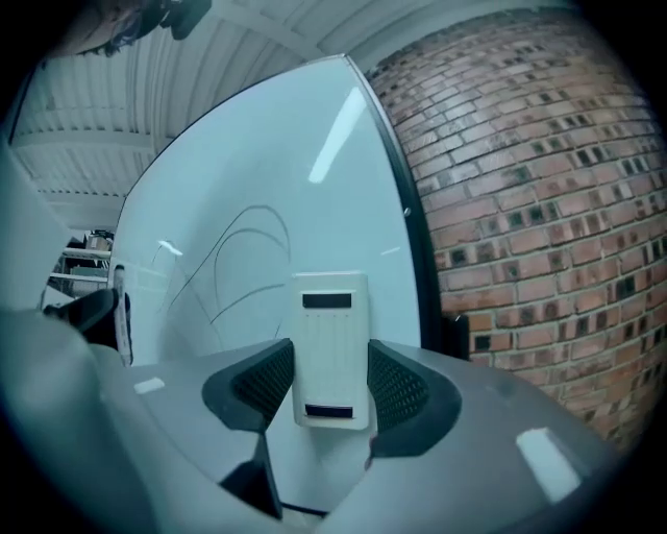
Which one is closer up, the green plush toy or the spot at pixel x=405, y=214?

This image doesn't seem to have a green plush toy in it.

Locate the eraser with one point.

x=330, y=350

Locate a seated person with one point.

I can't answer that: there isn't a seated person in the photo.

